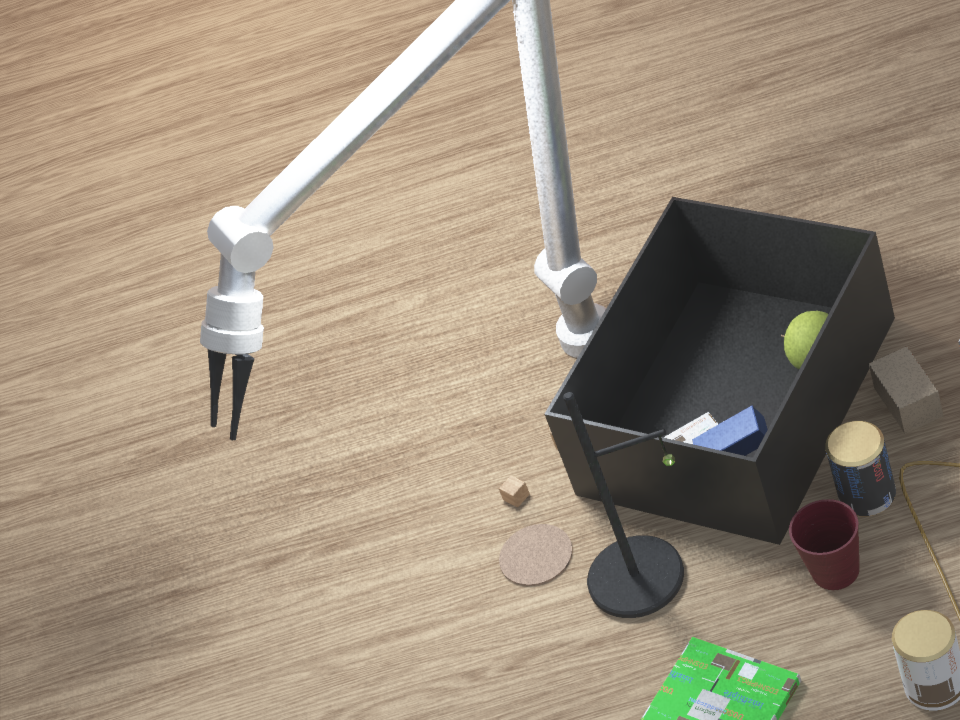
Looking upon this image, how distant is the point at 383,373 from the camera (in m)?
3.617

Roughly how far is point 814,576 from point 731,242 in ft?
1.769

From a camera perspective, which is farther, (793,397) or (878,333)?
(878,333)

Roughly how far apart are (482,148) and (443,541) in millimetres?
763

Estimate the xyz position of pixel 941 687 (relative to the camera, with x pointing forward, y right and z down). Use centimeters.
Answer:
(295.8, 54.2, 38.4)

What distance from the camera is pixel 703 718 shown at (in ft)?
10.041

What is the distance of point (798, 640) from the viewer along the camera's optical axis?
10.225ft

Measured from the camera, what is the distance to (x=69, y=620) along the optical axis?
3463mm

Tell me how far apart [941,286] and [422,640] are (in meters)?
0.860

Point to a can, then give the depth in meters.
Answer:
[861,467], 3.139 meters

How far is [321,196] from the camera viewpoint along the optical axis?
3909 millimetres

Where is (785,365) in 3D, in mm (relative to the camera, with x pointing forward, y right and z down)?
(3418, 414, 7)

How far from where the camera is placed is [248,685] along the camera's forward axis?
3303 mm

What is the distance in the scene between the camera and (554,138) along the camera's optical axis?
3.277 metres

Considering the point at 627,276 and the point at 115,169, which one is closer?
the point at 627,276

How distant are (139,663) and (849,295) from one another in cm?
106.2

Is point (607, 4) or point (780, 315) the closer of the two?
point (780, 315)

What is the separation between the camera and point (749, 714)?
304.6 centimetres
